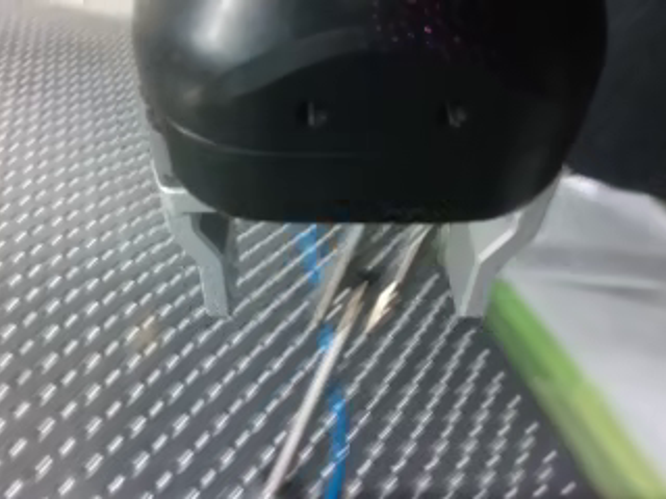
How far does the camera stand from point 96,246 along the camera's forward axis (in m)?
0.39

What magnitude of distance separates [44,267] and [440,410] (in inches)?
9.56

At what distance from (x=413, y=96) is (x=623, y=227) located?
740 mm

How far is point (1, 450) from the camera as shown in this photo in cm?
25.7

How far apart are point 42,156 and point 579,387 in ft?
1.33

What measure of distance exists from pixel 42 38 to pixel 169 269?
373 millimetres

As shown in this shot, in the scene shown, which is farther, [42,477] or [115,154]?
[115,154]

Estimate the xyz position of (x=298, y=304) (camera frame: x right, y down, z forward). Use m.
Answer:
(-0.022, 0.035, 0.404)

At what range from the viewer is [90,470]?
0.26m

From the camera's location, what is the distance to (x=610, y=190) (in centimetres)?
85.2

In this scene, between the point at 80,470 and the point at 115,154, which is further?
the point at 115,154

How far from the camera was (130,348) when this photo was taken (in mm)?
327

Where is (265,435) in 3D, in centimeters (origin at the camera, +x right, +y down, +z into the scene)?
(-3.4, 9.2, 31.0)

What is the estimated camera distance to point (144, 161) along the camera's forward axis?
0.49 m

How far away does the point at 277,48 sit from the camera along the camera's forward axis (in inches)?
2.94

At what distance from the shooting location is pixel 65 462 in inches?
10.34

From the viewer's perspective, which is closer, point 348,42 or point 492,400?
point 348,42

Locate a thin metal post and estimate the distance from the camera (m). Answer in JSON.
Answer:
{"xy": [298, 427], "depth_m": 0.257}
